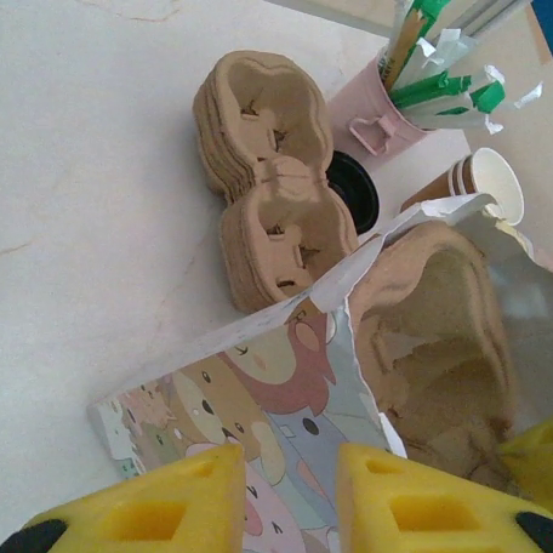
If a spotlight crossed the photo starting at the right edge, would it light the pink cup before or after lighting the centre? Before
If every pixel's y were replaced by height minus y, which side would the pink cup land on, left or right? Right
